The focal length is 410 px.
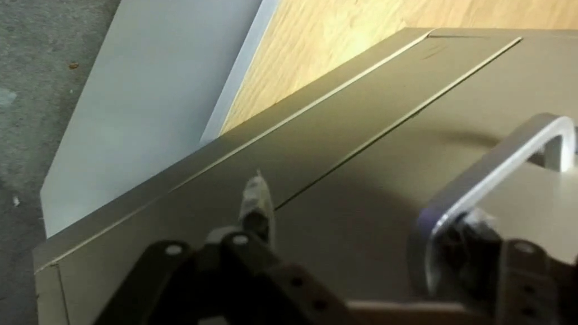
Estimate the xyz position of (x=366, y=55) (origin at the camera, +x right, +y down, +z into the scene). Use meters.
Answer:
(0.070, -0.096, 0.378)

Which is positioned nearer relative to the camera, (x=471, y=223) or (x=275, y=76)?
(x=471, y=223)

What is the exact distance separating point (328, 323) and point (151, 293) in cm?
4.2

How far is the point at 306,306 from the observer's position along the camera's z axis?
0.085 meters

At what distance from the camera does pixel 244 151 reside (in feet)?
0.980

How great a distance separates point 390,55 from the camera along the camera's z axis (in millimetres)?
358

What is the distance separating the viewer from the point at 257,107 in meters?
0.347

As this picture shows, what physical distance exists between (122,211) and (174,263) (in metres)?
0.198

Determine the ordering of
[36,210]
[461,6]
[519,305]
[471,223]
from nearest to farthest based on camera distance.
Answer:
1. [519,305]
2. [471,223]
3. [461,6]
4. [36,210]

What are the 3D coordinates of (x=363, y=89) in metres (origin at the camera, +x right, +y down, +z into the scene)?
(0.057, -0.056, 0.320)

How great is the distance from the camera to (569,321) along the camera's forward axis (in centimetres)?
11.6

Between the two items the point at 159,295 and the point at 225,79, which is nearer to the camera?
the point at 159,295

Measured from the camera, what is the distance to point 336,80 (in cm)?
35.0

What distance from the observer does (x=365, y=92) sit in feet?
1.027

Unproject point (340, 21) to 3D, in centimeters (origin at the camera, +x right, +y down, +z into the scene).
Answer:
(4.5, -12.4, 36.7)

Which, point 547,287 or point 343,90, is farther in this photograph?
point 343,90

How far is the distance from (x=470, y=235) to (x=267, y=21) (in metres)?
0.248

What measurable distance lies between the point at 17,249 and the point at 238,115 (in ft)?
3.250

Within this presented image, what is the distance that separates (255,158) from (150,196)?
3.15 inches

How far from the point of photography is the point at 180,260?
0.348ft

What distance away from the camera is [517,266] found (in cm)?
10.8

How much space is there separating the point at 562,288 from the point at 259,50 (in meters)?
0.271

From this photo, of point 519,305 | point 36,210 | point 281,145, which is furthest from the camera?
point 36,210
